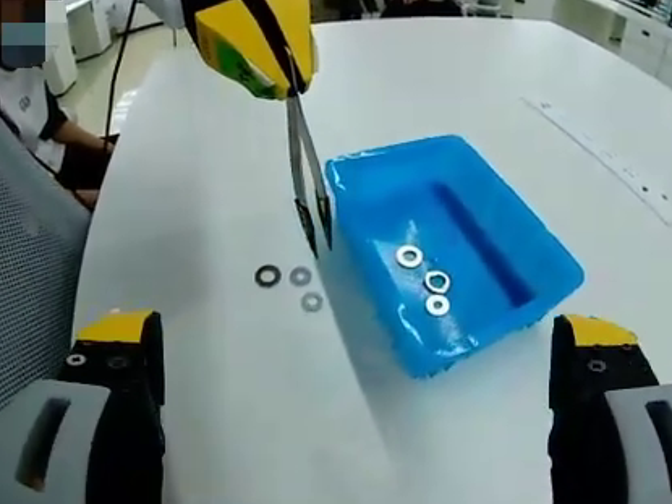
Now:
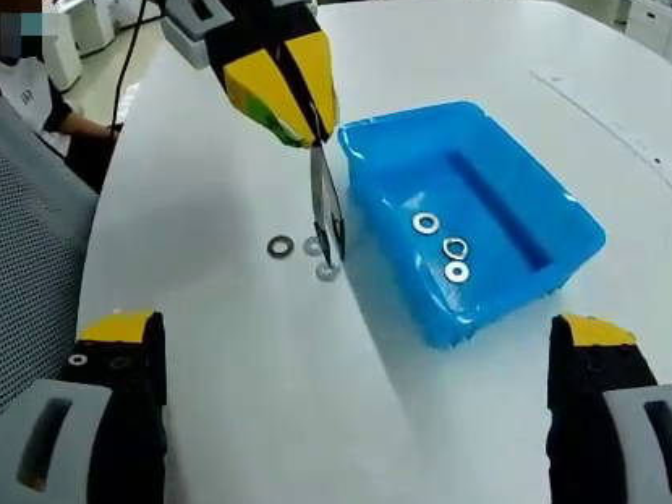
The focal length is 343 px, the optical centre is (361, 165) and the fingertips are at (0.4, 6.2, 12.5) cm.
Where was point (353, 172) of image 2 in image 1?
[339, 205]
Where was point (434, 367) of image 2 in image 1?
[413, 395]
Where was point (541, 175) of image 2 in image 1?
[523, 212]
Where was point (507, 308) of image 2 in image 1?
[487, 341]
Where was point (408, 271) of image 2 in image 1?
[390, 304]
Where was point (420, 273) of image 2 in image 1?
[401, 306]
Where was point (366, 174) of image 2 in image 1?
[351, 205]
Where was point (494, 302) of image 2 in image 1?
[474, 335]
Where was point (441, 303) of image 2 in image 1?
[420, 337]
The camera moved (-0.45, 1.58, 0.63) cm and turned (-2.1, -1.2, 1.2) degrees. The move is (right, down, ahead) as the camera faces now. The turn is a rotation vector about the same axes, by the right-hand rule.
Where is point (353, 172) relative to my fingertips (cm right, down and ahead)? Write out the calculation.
In image 1: (339, 205)
Lens distortion: small
Without the rotation = (339, 205) rotated by (2.1, 1.2, -1.2) degrees = (347, 193)
Disparity in y = 193 - 172 = 21 px
Pixels from centre = 193 - 165 = 28 px
Depth = (focal length * move down - pixels from centre * move ahead) / disparity = (343 * 1.58 - 28 * 0.63) / 21 = (541.94 - 17.64) / 21 = 524.3 / 21 = 25.0 cm
Right of the camera = (x - centre x) * depth / focal length = (353 - 361) * 25.0 / 343 = -0.6 cm
Down from the camera = (y - centre y) * depth / focal length = (172 - 165) * 25.0 / 343 = 0.5 cm
From the fingertips = (right, down, depth) - fingertips = (-0.6, 0.5, 25.0) - (0.4, 6.2, 12.5) = (-1.0, -5.7, 12.5) cm
Would the fingertips close on that exact spot? no
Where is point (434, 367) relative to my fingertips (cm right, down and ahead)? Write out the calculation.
In image 1: (413, 395)
Lens distortion: too large to triangulate
Depth ~ 16.5 cm
Right of the camera ~ 4.1 cm
Down from the camera ~ 11.3 cm
From the fingertips = (right, down, depth) - fingertips = (4.1, 11.3, 16.5) - (0.4, 6.2, 12.5) = (3.7, 5.1, 4.0) cm
Would the fingertips close on that exact spot? no
